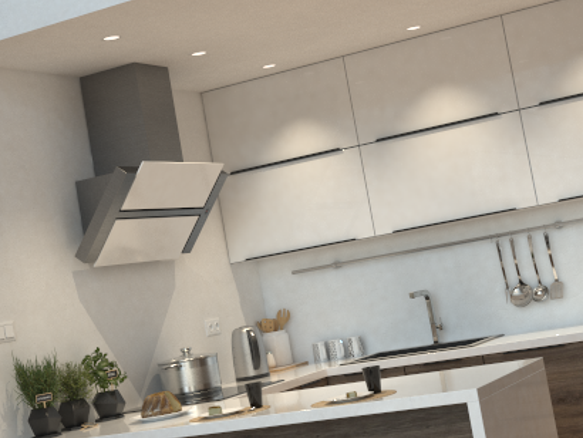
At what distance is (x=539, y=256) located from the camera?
639 cm

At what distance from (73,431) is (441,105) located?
8.00 feet

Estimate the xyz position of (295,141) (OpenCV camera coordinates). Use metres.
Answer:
(0.02, -0.41, 6.62)

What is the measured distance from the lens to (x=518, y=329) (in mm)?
6448

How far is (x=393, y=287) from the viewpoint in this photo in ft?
22.1

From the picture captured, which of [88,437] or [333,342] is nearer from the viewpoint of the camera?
[88,437]

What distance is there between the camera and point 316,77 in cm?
656

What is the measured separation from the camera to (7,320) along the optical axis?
512cm

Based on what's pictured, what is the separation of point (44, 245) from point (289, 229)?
5.31ft

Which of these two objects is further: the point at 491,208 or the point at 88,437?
the point at 491,208

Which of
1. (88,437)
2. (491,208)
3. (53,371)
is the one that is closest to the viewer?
(88,437)

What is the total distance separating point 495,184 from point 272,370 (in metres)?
1.55

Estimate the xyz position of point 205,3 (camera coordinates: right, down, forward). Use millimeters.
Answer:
(-333, -833, 4840)

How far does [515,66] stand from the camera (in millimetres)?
6087

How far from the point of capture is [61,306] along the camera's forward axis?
17.9 feet

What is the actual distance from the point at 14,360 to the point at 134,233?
0.89 metres

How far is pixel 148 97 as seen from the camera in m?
5.78

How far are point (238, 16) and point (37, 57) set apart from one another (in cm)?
87

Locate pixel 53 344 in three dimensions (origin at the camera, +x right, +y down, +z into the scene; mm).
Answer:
(-1006, 530, 5358)

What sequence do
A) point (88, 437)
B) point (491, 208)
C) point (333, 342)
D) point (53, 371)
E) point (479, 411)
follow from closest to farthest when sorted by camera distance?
point (479, 411)
point (88, 437)
point (53, 371)
point (491, 208)
point (333, 342)

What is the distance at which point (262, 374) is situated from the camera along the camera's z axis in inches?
252

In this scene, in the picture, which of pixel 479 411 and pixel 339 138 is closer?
pixel 479 411

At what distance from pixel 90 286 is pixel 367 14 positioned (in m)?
1.73
